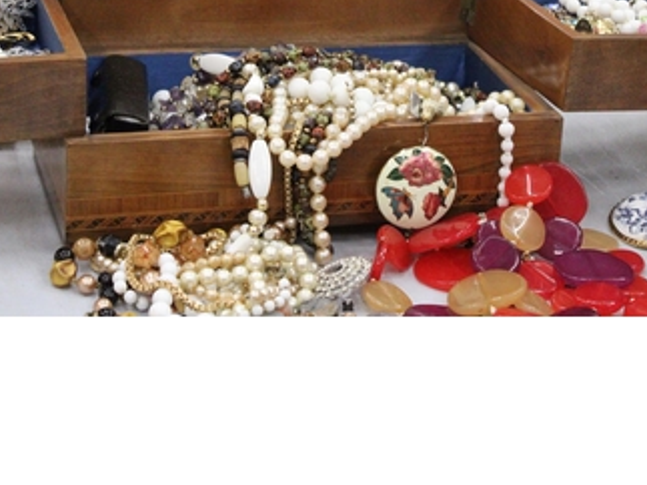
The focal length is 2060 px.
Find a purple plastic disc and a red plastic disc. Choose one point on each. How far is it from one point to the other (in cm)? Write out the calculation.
Purple plastic disc: pixel (593, 267), depth ≈ 100.7 cm
Red plastic disc: pixel (443, 233), depth ≈ 102.0 cm
Difference across the image ≈ 7.4 cm
Depth difference = 102.0 - 100.7 = 1.3 cm
Distance = √(difference across the image² + depth difference²) = √(7.4² + 1.3²) = 7.5 cm
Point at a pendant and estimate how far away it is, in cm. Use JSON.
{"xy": [415, 187], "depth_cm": 101.7}
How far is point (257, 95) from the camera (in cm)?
103.5
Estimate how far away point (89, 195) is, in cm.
100.4
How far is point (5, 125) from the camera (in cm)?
99.6
